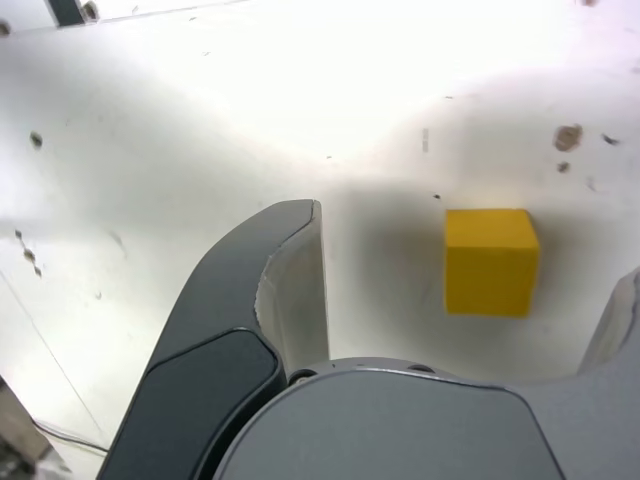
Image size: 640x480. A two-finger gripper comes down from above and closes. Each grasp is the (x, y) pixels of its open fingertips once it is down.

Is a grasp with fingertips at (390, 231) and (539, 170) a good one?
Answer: No

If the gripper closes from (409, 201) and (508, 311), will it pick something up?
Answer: Yes

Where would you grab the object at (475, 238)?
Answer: [[422, 249], [547, 251]]

